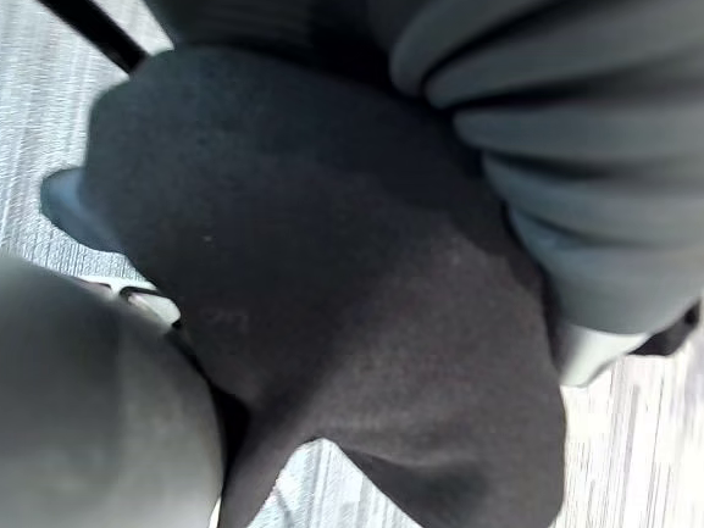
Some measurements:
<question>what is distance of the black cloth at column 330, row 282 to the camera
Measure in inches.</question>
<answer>It's about 3.1in away.</answer>
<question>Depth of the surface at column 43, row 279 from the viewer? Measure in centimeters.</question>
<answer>Depth: 9.2cm.</answer>
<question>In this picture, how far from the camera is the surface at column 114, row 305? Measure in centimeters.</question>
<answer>Maybe 10.0cm.</answer>
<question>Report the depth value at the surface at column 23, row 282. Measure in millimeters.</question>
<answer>Maybe 89mm.</answer>
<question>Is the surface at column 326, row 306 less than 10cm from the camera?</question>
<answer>Yes.</answer>
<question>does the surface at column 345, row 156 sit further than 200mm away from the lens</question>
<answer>No.</answer>
